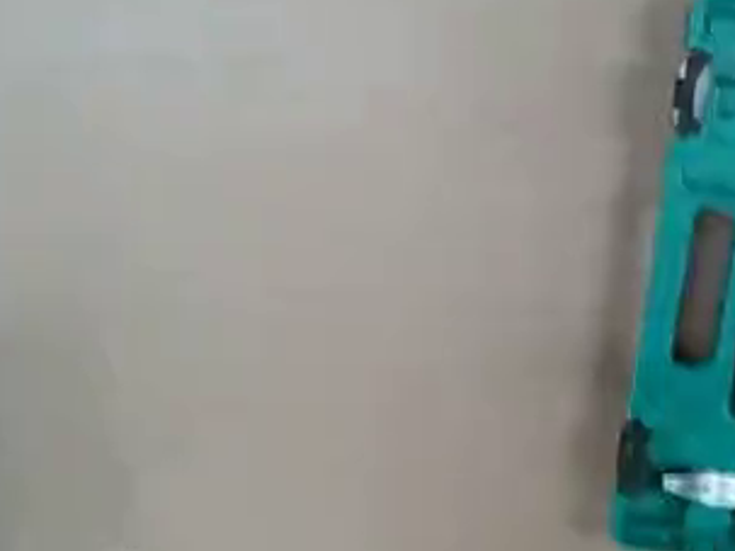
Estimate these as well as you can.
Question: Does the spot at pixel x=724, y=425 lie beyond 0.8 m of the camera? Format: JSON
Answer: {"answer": false}

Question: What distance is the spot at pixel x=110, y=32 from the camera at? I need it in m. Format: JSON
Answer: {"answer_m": 0.616}

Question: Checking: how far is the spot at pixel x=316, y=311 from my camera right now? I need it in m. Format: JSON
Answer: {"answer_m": 0.629}

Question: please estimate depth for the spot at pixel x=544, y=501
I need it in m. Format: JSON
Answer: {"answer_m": 0.632}

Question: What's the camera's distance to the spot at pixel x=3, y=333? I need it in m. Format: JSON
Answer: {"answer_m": 0.663}

